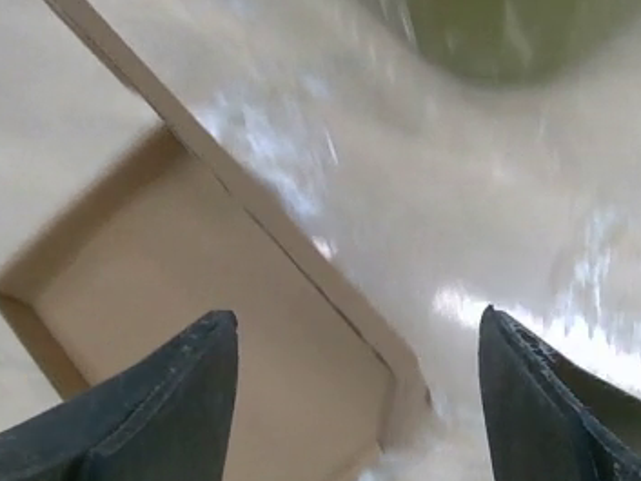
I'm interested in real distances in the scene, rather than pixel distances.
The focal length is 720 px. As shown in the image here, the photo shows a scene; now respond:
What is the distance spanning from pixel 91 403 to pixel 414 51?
327 millimetres

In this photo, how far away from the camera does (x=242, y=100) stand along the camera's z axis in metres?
0.40

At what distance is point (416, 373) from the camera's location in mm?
347

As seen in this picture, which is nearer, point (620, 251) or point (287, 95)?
point (620, 251)

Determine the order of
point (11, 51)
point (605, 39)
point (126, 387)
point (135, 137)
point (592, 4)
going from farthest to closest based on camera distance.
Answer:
point (11, 51), point (135, 137), point (605, 39), point (592, 4), point (126, 387)

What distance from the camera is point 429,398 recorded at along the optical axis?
13.56 inches

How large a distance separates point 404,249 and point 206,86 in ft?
0.49

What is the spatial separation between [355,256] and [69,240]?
16.0 centimetres

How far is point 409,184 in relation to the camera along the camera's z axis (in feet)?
1.22

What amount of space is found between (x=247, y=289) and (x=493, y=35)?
0.17 meters

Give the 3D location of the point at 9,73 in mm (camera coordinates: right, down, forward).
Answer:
(-186, -101, 438)

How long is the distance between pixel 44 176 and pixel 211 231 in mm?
109

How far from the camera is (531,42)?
12.94 inches

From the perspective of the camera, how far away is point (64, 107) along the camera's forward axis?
0.42m

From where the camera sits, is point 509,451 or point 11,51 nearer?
point 509,451

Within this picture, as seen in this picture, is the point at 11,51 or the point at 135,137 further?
the point at 11,51

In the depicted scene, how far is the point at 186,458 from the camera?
0.11 m

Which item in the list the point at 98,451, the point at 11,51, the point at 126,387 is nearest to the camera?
the point at 98,451

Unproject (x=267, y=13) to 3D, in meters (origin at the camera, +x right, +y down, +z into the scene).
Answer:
(-0.030, -0.130, 0.411)

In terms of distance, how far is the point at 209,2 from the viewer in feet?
1.38

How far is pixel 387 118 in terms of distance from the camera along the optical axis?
1.252 ft

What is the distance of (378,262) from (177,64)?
16.7 cm

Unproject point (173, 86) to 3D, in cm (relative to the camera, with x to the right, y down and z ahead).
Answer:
(-8.4, -8.8, 41.3)
